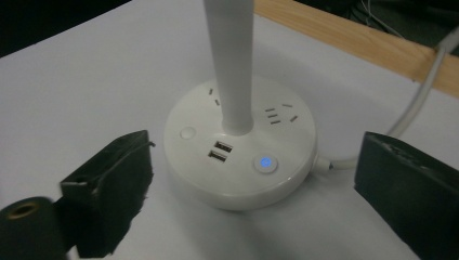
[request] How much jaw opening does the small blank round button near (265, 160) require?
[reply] 1.6 cm.
